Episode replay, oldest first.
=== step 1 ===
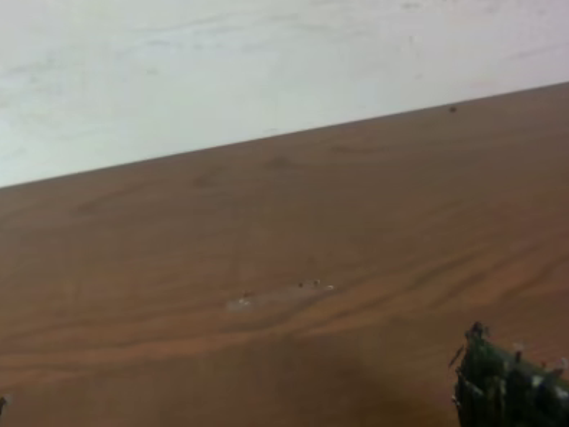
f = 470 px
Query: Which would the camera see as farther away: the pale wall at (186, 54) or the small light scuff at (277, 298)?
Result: the pale wall
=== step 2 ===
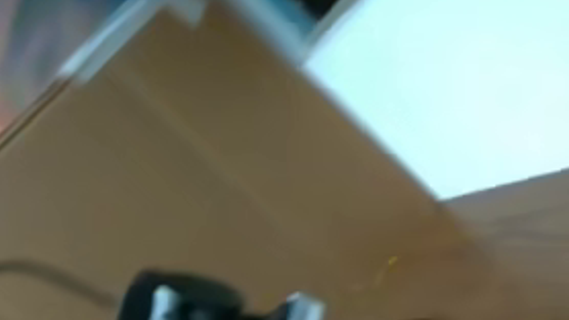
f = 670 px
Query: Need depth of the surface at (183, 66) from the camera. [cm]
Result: Depth: 110.7 centimeters.
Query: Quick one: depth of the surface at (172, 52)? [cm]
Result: Depth: 110.5 centimeters.
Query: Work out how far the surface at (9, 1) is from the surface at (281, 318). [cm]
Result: Straight line: 78.7 centimeters.
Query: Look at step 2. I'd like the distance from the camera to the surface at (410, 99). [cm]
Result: Looks like 101.5 centimeters.
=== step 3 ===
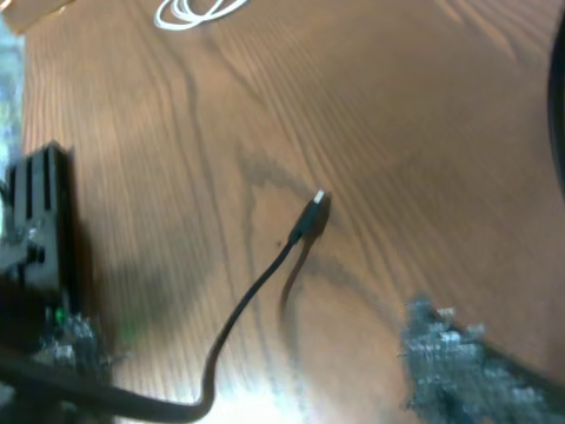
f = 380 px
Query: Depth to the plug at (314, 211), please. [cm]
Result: Roughly 28.0 centimeters from the viewpoint.
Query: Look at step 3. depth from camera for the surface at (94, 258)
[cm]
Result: About 30.6 centimeters from the camera.
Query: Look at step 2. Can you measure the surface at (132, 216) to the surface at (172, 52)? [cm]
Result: Somewhere around 27.1 centimeters.
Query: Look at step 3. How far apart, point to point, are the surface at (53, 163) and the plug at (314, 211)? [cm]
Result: 26.2 centimeters or so.
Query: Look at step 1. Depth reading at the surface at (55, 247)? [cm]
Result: 44.1 centimeters from the camera.
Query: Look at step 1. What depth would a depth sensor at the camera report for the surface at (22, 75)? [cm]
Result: About 51.2 centimeters.
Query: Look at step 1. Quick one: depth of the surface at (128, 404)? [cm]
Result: Looks like 28.3 centimeters.
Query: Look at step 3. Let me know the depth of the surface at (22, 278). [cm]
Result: It's about 27.2 centimeters away.
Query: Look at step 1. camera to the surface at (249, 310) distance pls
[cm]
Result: Approximately 34.9 centimeters.
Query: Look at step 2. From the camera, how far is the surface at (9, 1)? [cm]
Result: 105.3 centimeters, roughly.
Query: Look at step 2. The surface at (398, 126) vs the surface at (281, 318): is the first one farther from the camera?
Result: yes
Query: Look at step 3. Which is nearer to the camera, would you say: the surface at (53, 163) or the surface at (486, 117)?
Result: The surface at (486, 117) is closest.
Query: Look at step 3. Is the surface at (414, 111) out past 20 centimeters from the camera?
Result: yes
